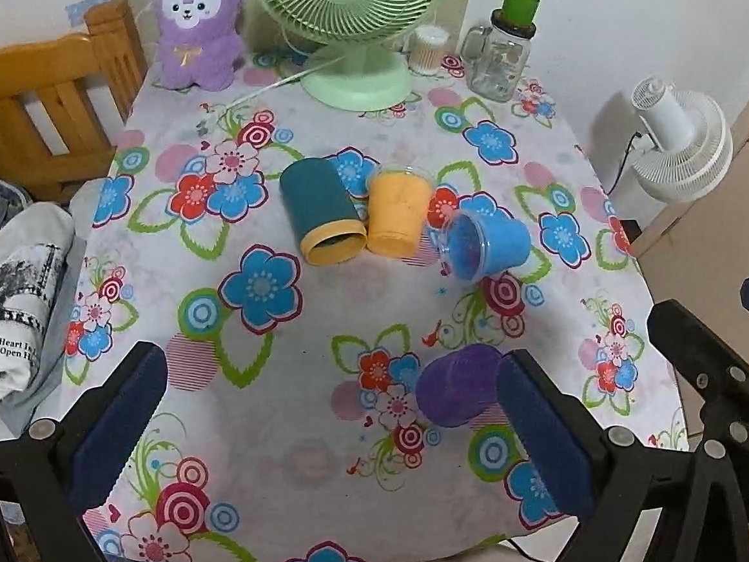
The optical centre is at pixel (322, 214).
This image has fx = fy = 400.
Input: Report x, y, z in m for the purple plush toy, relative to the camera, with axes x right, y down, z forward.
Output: (-0.186, -0.323, 0.475)
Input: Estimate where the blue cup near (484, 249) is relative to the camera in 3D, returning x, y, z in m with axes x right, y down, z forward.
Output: (0.147, 0.016, 0.352)
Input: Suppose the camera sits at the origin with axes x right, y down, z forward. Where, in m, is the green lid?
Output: (0.276, -0.323, 0.456)
